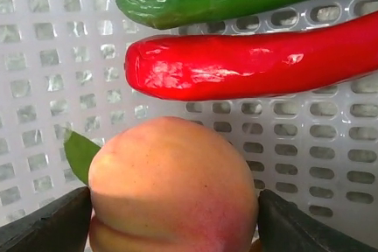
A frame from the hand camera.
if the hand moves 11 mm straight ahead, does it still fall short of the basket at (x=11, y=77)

Yes.

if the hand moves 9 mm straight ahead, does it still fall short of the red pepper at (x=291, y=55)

Yes.

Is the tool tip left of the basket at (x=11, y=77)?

No.

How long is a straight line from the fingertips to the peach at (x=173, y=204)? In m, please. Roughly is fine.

About 0.03 m.

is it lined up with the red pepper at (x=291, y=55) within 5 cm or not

No.

